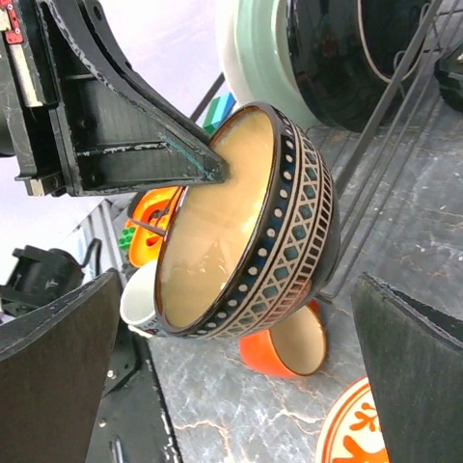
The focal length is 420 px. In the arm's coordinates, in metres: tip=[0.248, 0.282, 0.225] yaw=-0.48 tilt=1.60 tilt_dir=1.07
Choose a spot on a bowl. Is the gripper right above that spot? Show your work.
Bowl: at (249, 253)
Going straight down, the gripper lands at: (237, 281)
Gap right in the image ≈ 0.009 m
Gap up in the image ≈ 0.004 m
Image right, in the arm's axes = (cos(yaw), sin(yaw)) = (cos(-0.48), sin(-0.48)) = (0.887, -0.462)
Image up, in the arm's axes = (-sin(yaw), cos(yaw)) = (0.462, 0.887)
Move = gap right * image right + gap up * image up = 0.009 * (0.887, -0.462) + 0.004 * (0.462, 0.887) = (0.010, -0.001) m
New position = tip + move = (0.248, 0.282) + (0.010, -0.001) = (0.258, 0.281) m
Length of the move = sqrt(0.010^2 + (-0.001)^2) = 0.010 m
Lined up (within 0.02 m)? 0.010 < 0.02, so yes
